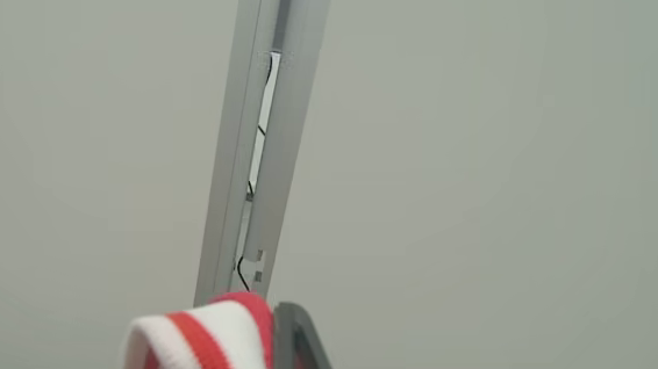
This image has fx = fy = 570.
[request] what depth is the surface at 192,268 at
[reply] 54.9 centimetres.
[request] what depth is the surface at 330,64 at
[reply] 52.8 centimetres.
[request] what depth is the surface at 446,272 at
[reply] 56.5 centimetres.
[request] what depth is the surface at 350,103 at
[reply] 53.5 centimetres.
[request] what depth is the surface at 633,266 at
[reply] 56.4 centimetres.
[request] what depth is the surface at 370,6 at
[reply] 52.0 centimetres.
